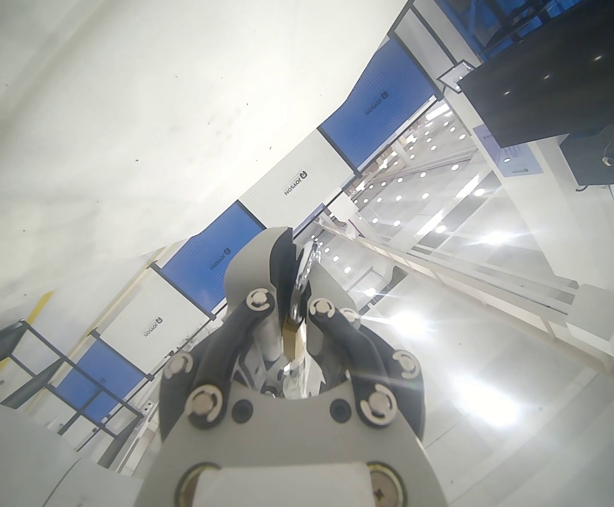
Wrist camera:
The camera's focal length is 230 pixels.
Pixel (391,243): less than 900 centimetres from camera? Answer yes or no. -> Yes.
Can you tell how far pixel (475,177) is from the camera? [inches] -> Around 183.3 inches.
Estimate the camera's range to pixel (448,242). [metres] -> Close to 5.378 metres.
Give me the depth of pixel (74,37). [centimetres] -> I'd estimate 7.1 centimetres.
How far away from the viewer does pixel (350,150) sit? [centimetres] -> Roughly 305.0 centimetres.
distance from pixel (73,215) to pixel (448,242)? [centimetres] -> Roughly 642.7 centimetres.
